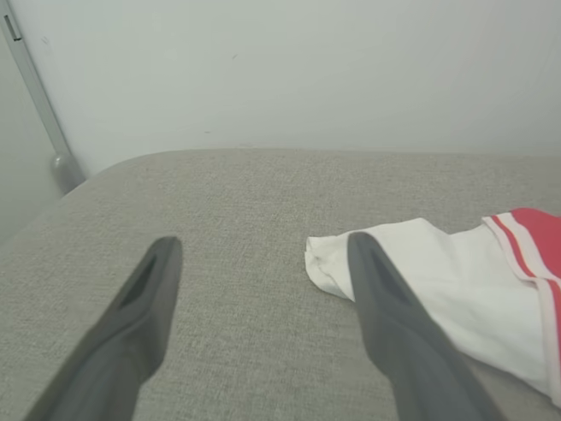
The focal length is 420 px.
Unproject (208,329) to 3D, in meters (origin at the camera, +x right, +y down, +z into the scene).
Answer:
(-0.039, 0.063, 0.220)

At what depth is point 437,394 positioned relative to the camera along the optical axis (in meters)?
0.066

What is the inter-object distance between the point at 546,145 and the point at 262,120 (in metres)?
0.371

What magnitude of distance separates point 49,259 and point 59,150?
0.496 metres

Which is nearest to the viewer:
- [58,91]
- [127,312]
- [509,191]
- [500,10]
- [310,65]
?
[127,312]

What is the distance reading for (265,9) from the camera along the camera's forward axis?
52.0 centimetres

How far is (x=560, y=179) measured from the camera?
1.016 ft

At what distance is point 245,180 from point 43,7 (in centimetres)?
47.9

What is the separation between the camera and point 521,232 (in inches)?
9.31

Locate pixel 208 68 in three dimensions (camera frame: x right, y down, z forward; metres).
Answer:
(-0.102, -0.197, 0.584)

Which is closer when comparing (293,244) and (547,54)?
(293,244)

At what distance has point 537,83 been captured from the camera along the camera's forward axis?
48.0 cm

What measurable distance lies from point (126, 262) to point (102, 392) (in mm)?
227

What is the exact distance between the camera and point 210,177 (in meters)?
0.373

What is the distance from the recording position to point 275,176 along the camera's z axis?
357 mm

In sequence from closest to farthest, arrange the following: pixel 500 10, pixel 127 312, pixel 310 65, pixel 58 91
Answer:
pixel 127 312
pixel 500 10
pixel 310 65
pixel 58 91

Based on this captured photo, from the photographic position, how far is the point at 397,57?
1.670 feet

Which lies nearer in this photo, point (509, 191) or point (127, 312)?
point (127, 312)

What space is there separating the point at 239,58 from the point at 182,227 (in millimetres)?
336

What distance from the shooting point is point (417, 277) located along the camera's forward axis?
8.28 inches

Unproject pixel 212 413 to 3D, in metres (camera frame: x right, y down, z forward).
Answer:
(-0.030, 0.089, 0.181)

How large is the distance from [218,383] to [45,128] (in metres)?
0.656

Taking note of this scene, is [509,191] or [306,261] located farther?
[509,191]
